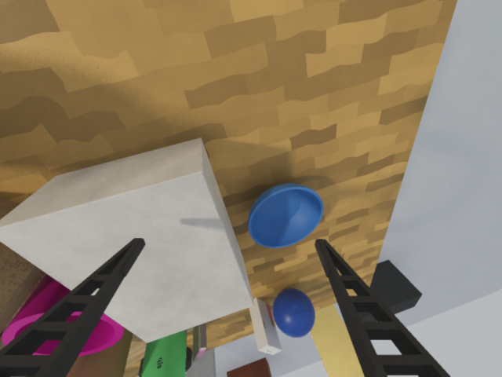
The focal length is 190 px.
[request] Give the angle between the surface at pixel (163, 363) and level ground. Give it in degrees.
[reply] 90°
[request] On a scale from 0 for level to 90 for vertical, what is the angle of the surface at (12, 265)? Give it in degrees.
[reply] 90°
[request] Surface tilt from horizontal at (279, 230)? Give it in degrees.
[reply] 51°
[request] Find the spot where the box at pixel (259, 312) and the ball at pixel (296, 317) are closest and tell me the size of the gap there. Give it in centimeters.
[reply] 0.8 centimeters
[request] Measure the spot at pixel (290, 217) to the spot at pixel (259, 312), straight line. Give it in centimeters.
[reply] 18.0 centimeters
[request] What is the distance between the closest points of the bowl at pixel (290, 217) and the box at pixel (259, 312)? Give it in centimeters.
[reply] 15.5 centimeters
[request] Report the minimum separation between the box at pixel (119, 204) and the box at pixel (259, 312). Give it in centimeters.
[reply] 11.2 centimeters
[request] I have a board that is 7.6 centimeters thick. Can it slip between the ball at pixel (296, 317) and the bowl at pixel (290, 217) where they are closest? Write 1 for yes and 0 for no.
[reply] 1
